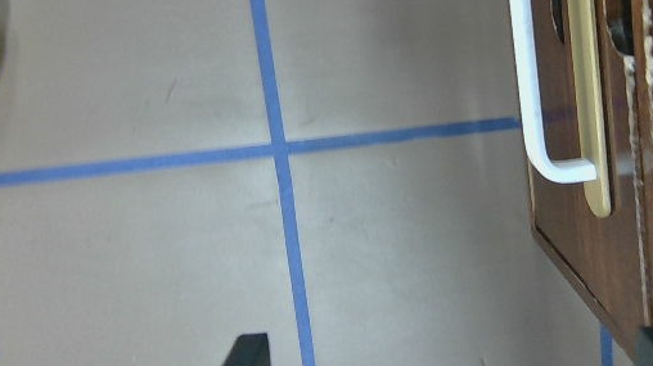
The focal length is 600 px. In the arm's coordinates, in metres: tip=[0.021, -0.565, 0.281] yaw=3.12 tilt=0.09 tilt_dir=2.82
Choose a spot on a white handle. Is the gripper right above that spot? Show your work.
White handle: at (543, 162)
Where the gripper would land: (387, 152)
Gap right in the picture ≈ 0.069 m
Gap up in the picture ≈ 0.021 m
Picture right, in the arm's axes = (cos(yaw), sin(yaw)) = (cos(3.12), sin(3.12)) = (-1.000, 0.022)
Picture up, in the arm's axes = (-sin(yaw), cos(yaw)) = (-0.022, -1.000)
Move = gap right · picture right + gap up · picture up = 0.069 · (-1.000, 0.022) + 0.021 · (-0.022, -1.000) = (-0.069, -0.019) m
Goal = tip + move = (0.021, -0.565) + (-0.069, -0.019) = (-0.048, -0.584) m
Length of the move = √((-0.069)² + (-0.019)²) = 0.072 m
Lined up (within 0.02 m)? 0.072 ≥ 0.02, so no
